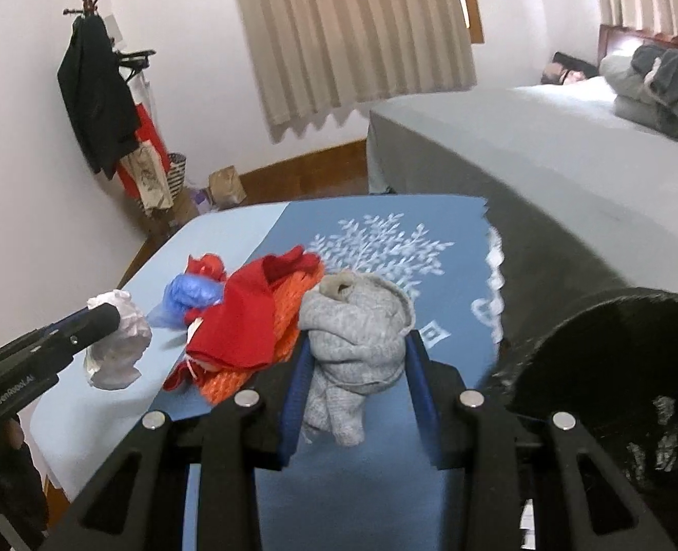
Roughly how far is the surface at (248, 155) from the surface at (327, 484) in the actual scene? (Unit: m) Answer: 2.190 m.
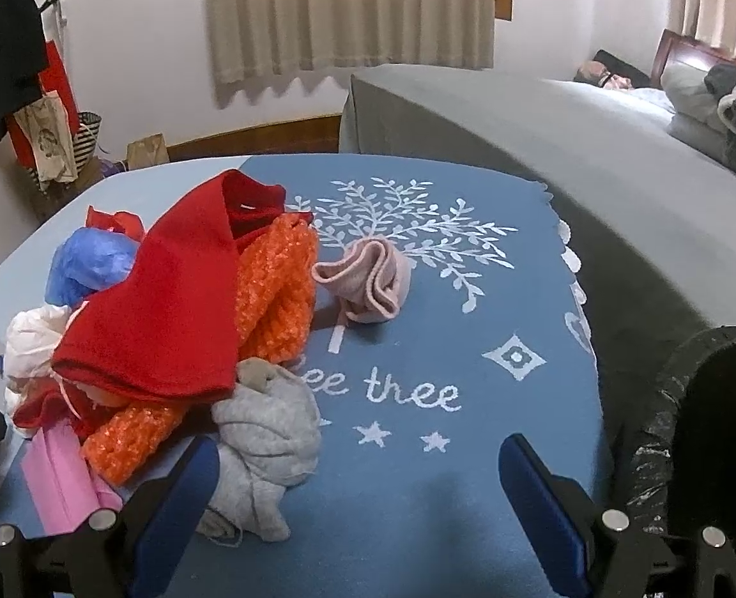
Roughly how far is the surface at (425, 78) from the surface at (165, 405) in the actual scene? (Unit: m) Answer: 1.297 m.
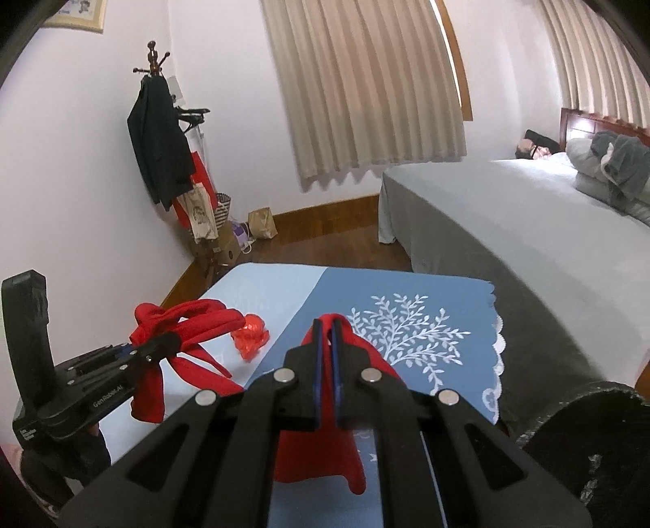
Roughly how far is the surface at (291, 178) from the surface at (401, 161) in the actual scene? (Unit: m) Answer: 0.945 m.
